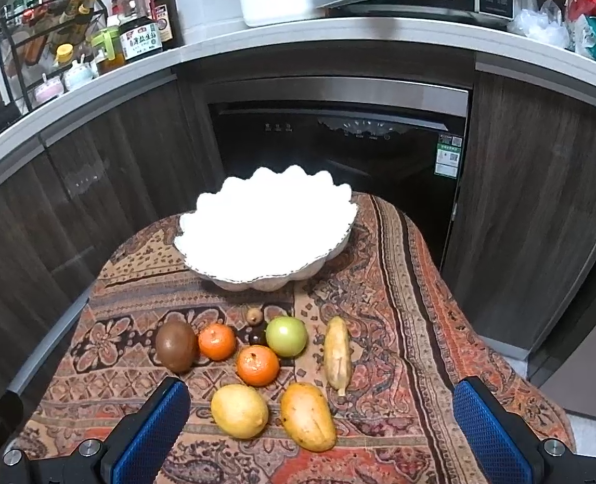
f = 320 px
<question>Give me the range from the camera to the point at (248, 206).</question>
<answer>Approximately 585 mm.</answer>
<question>what's the real distance the point at (74, 387) to the point at (440, 381)</question>
<answer>Around 498 mm, point to point.</answer>
<question>Give the depth of the point at (174, 95) relative to the camera.</question>
<answer>About 694 mm.</answer>
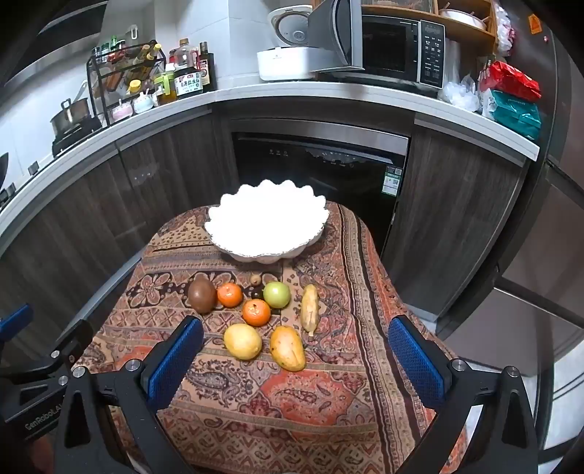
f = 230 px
<question>Give me the range from the camera to the point at (289, 321).</question>
<answer>Approximately 375 mm.</answer>
<question>what's the real distance the point at (232, 217) to the point at (315, 98)</question>
<answer>Around 392 mm, point to point.</answer>
<question>Give the depth of the point at (232, 217) relative to the camera.</question>
<answer>About 558 mm.</answer>
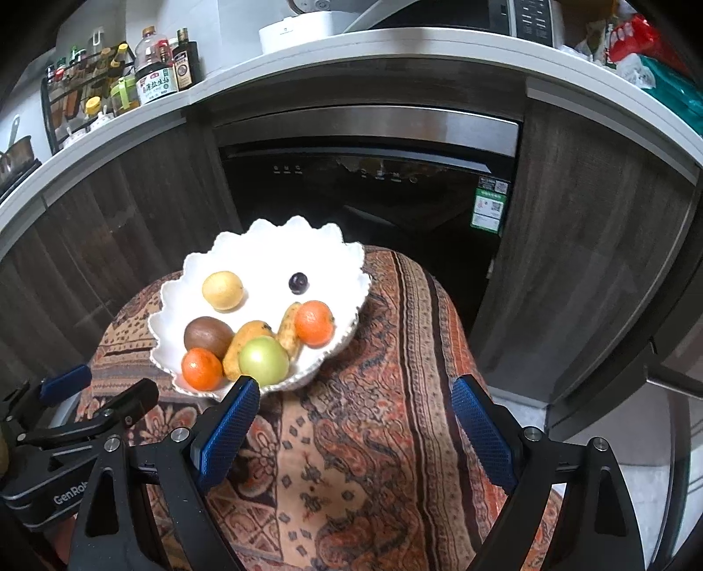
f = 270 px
<question>Give me the range from the camera to the point at (363, 110).</question>
<answer>Approximately 325 mm.</answer>
<question>what's the real distance the point at (538, 403) to the point at (249, 165)</question>
<answer>Around 963 mm, point to point.</answer>
<question>Give the depth of the point at (409, 278) relative to the camera.</question>
<answer>About 377 mm.</answer>
